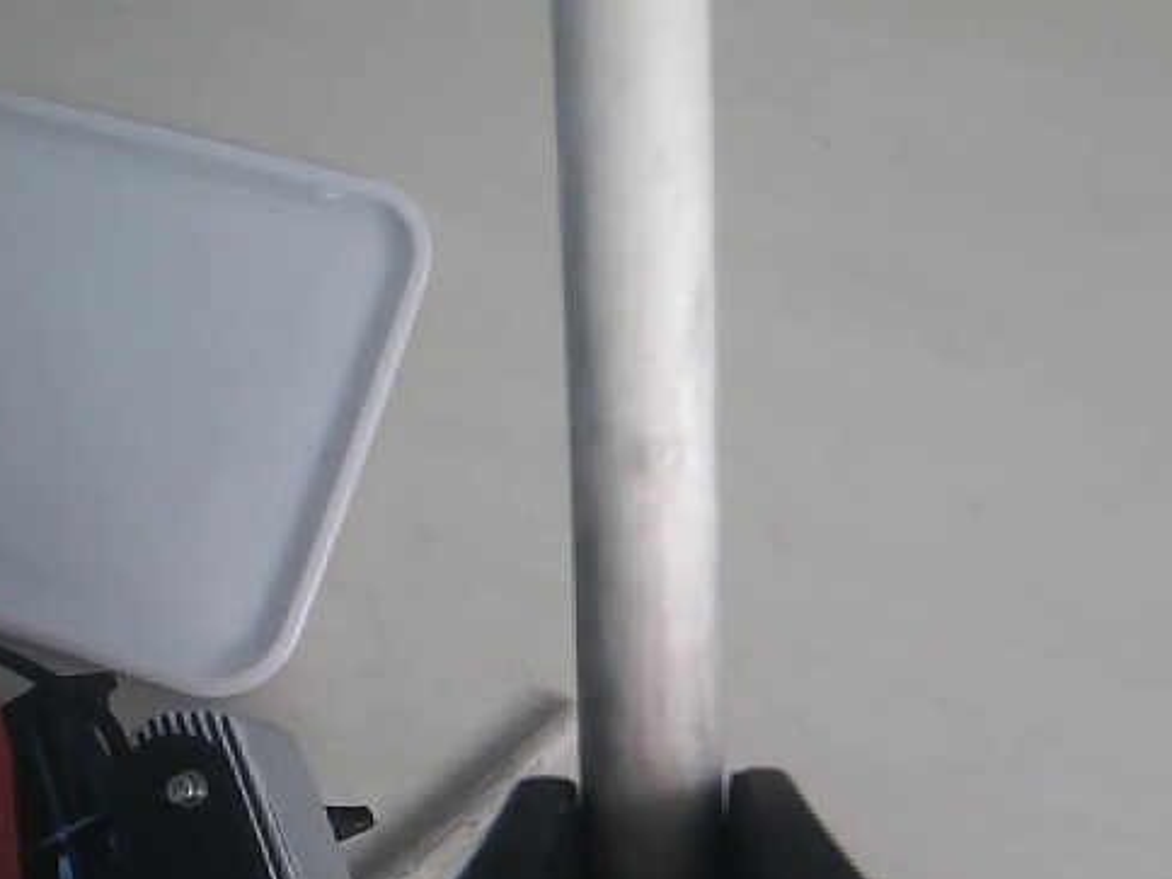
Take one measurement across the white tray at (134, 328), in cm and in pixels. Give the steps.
Actual size ≈ 20.0 cm
Edges: (30, 637), (156, 130)
Size in pixels = √((156 - 30)² + (637 - 130)²) = 522 px
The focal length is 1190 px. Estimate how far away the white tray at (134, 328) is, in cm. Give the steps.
Distance = focal length × actual size / size in pixels = 1190 × 20.0 / 522 = 45.6 cm
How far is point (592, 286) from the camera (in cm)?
10.0
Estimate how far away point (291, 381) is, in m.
0.443
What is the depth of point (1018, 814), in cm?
37.7
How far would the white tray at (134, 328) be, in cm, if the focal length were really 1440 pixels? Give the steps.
Distance = focal length × actual size / size in pixels = 1440 × 20.0 / 522 = 55.2 cm
